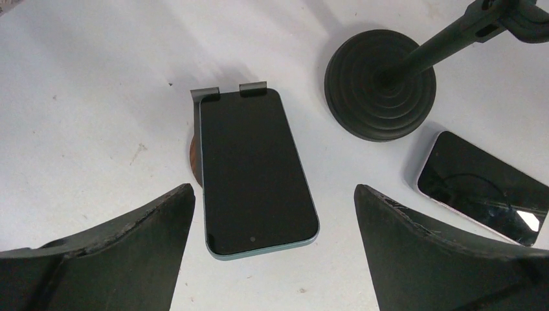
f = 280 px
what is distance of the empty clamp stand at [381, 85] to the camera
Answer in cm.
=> 26.9 centimeters
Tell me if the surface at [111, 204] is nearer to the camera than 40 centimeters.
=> yes
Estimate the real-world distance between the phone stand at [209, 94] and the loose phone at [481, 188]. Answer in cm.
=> 28.8 centimeters
